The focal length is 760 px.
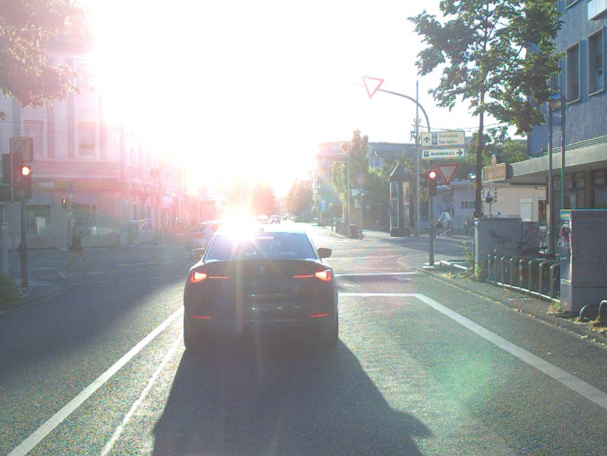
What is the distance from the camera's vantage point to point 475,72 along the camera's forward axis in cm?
1882

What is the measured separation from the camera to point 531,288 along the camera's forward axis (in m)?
14.8

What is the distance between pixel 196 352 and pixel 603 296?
22.7 ft

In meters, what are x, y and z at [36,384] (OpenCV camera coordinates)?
(-2.57, 1.44, 7.45)

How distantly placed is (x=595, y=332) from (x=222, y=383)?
564 cm

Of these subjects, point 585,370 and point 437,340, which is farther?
point 437,340

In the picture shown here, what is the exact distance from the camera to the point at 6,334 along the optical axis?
36.7 feet

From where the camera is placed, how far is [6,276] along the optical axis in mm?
15265

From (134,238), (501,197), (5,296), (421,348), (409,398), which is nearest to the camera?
(409,398)

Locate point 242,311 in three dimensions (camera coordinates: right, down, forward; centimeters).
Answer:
(-66, 87, 830)

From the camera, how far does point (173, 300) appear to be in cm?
1525

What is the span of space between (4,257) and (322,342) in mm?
10404

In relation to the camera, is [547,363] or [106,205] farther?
[106,205]

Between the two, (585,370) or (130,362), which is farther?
(130,362)

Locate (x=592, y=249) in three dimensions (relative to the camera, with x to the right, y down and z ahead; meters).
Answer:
(4.71, 0.33, 12.09)

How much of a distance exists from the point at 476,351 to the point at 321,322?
1.98 meters

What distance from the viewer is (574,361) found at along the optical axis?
27.1 feet

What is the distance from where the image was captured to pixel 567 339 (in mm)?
9865

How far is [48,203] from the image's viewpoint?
145 feet

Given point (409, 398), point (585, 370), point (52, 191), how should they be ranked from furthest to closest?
point (52, 191) > point (585, 370) > point (409, 398)

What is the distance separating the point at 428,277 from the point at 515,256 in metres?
4.65

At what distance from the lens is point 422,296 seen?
50.6 feet

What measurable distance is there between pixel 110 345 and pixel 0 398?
2676mm
